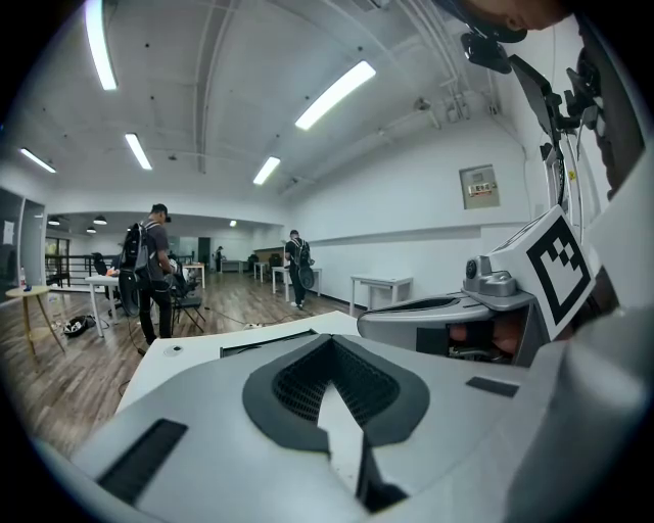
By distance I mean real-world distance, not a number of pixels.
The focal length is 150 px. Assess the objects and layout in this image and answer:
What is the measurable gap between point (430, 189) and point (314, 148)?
2.348m

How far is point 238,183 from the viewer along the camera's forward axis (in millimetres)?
3771

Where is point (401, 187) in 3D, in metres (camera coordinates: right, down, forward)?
(1.133, -1.133, 2.160)

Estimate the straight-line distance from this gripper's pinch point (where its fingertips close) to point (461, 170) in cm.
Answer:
252.9

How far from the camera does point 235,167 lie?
126.28 inches

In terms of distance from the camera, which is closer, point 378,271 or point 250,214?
point 378,271

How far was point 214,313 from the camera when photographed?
2.320 meters

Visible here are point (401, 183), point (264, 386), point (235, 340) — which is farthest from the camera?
point (401, 183)

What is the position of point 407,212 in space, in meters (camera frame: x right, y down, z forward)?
(1.181, -0.705, 2.127)

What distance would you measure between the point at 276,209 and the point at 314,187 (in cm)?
154.4

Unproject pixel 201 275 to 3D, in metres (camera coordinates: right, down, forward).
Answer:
(-3.969, 0.489, 4.048)

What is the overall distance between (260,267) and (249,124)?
173.73 inches

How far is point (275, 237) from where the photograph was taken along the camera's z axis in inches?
208.66

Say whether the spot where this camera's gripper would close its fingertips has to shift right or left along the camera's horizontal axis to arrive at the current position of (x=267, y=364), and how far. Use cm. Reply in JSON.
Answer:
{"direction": "left", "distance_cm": 3.8}

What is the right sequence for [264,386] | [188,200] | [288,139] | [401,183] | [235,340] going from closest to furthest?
[264,386]
[235,340]
[401,183]
[288,139]
[188,200]

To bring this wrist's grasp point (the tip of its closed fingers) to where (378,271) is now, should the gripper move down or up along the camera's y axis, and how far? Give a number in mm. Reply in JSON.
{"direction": "down", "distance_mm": 143}

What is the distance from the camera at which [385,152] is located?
228.5 cm

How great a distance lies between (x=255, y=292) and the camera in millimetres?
3927

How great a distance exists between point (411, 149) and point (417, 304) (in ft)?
9.193

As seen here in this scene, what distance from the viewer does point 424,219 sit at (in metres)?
1.938

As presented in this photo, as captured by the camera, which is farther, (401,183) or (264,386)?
(401,183)

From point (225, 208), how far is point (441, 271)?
5016 millimetres

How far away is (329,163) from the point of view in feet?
10.192

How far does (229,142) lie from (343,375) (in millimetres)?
3945

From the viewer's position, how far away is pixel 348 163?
2.924 m

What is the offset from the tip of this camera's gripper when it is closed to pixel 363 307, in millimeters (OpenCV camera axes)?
(636, 843, 2648)

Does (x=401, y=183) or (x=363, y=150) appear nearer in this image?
(x=401, y=183)
